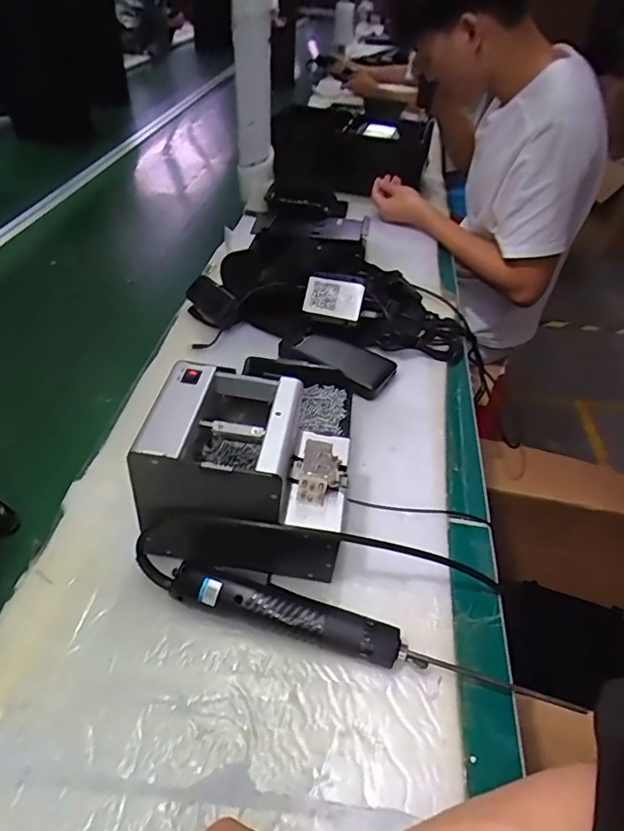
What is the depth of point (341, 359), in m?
0.728
